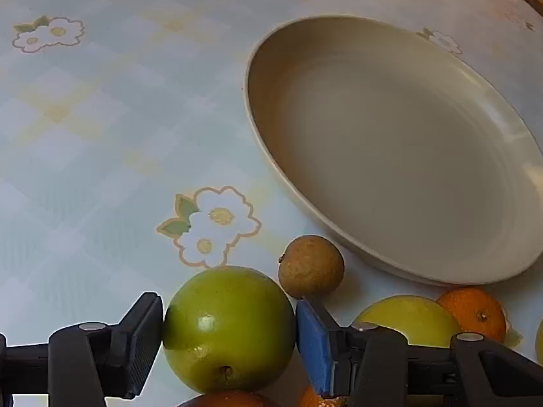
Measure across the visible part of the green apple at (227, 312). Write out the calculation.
Physical size ~ 4.0 cm
Endpoints: (225, 265), (232, 388)
Size in the image = sqrt((232 - 225)**2 + (388 - 265)**2) = 123 px
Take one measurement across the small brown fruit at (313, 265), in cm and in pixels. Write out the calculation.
Physical size ~ 2.8 cm
Endpoints: (279, 270), (342, 261)
Size in the image = sqrt((342 - 279)**2 + (270 - 261)**2) = 64 px
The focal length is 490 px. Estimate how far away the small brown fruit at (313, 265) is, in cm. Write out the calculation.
Depth = focal length * physical size / size in the image = 490 * 2.8 / 64 = 21.4 cm
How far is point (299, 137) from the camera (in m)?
0.27
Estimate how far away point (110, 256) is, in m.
0.21
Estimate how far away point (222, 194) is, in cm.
24.1
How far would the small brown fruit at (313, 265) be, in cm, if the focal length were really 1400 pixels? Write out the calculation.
Depth = focal length * physical size / size in the image = 1400 * 2.8 / 64 = 61.2 cm
